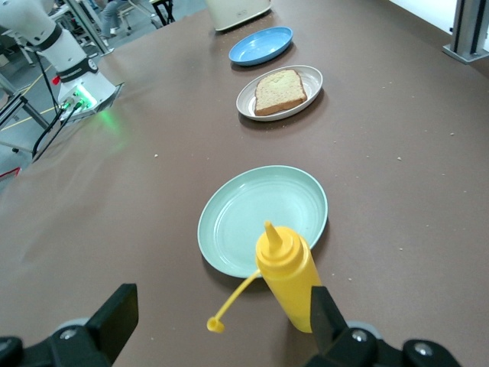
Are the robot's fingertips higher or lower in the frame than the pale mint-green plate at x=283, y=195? lower
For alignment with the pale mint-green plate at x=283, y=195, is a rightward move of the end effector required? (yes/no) yes
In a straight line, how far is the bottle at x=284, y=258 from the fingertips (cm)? ~7.7 cm
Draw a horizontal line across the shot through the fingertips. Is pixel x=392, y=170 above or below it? above
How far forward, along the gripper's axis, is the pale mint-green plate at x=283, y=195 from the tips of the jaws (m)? ~0.309 m
